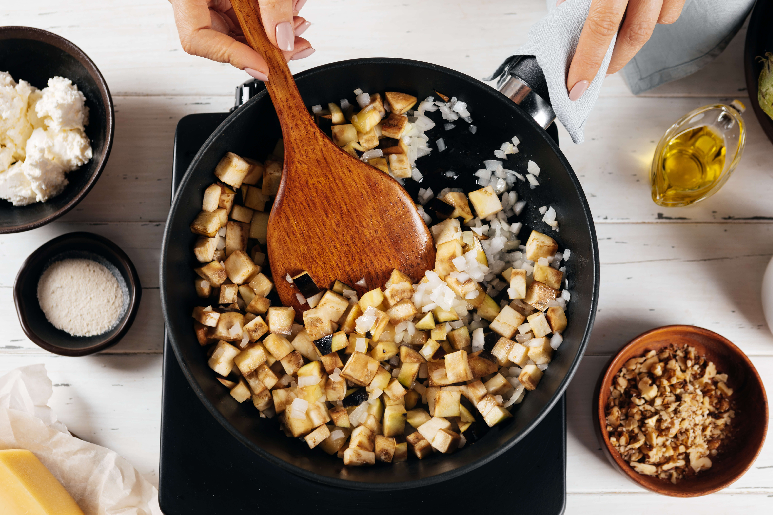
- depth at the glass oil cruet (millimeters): 464
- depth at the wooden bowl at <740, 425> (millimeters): 430
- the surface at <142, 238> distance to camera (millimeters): 453
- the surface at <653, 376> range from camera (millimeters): 429
